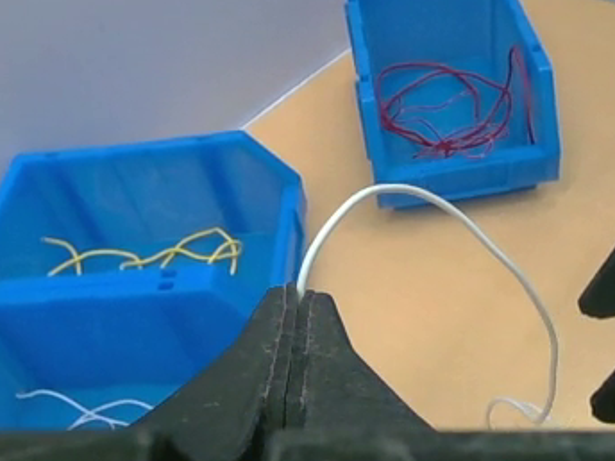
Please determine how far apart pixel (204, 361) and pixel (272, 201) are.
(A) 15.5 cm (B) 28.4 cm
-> (A) 15.5 cm
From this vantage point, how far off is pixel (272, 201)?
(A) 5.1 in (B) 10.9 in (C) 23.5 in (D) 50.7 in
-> (C) 23.5 in
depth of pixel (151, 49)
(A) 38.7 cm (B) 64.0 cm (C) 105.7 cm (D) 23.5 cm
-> (B) 64.0 cm
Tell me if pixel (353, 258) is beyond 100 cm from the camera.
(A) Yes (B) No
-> (B) No
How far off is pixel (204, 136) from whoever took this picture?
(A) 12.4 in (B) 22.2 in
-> (B) 22.2 in
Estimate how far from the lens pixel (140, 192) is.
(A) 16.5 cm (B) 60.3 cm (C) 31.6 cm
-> (B) 60.3 cm
